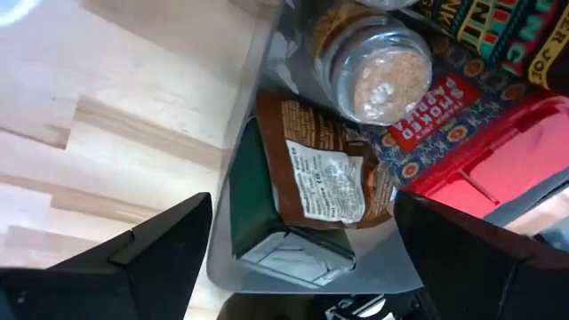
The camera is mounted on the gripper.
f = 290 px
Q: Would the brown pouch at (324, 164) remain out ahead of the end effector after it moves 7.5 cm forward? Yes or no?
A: no
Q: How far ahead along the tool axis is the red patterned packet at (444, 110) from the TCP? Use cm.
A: approx. 1.8 cm
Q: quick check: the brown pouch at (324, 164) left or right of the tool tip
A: right
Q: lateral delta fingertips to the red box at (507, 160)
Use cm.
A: right 7.0 cm
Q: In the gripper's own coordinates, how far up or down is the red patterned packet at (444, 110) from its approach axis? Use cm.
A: up 3.3 cm
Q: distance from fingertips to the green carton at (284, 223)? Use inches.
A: approx. 0.6 in
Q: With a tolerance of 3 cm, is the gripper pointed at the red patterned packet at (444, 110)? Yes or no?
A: no
